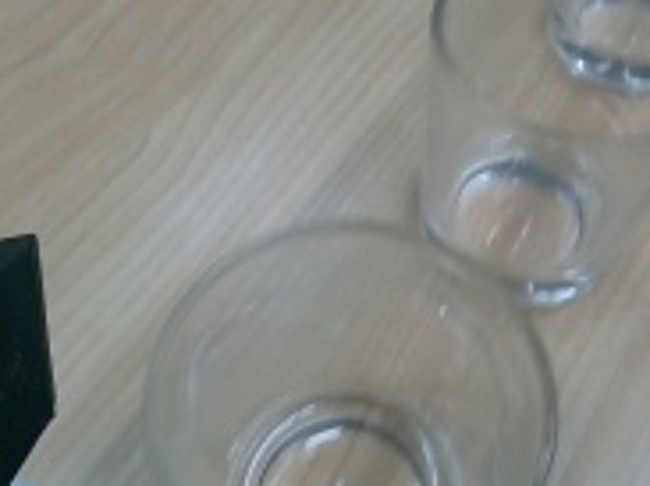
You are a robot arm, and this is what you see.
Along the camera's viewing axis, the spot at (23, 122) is 28.6 cm out.
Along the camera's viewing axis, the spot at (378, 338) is 22.8 cm out.
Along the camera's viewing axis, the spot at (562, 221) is 19.6 cm out.
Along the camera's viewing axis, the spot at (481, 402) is 21.7 cm out.
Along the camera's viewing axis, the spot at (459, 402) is 21.9 cm out.
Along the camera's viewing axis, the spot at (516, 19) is 22.2 cm out.
